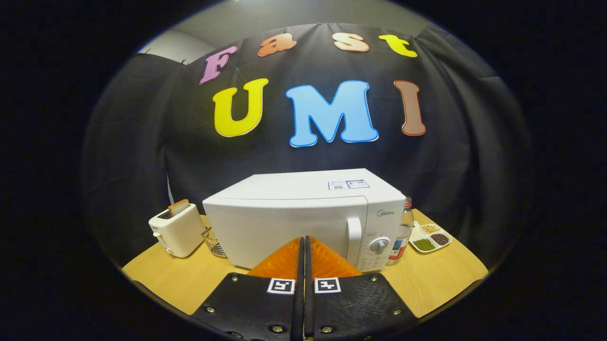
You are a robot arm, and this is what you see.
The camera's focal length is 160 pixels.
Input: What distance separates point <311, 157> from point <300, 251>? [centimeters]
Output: 52.8
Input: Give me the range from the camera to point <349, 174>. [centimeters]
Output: 42.7
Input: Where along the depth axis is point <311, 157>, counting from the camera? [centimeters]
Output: 61.8
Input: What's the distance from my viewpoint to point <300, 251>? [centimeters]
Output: 11.4
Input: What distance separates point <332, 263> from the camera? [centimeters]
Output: 9.4
